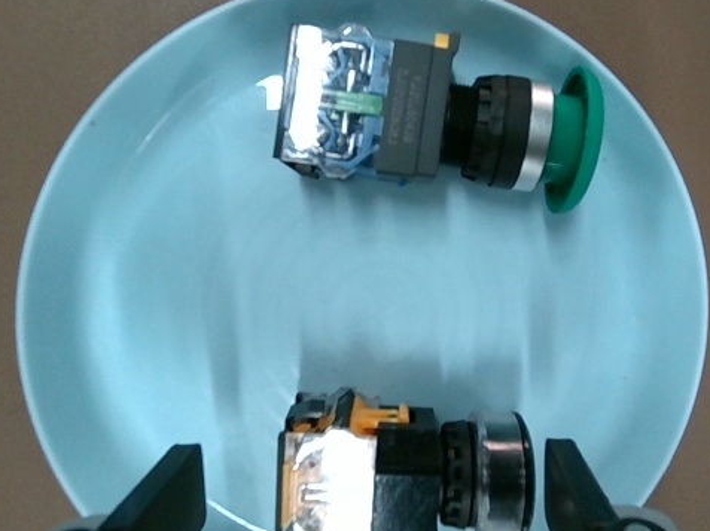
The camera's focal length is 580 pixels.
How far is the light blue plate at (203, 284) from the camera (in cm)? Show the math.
Physical size ≈ 18.1 cm
Opposite edges: (20, 277), (705, 282)
Apparent size = √((705 - 20)² + (282 - 277)²) = 685 px
Depth = focal length × physical size / apparent size = 580 × 18.1 / 685 = 15.3 cm
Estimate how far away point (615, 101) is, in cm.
15.5
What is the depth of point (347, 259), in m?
0.17
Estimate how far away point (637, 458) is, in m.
0.17
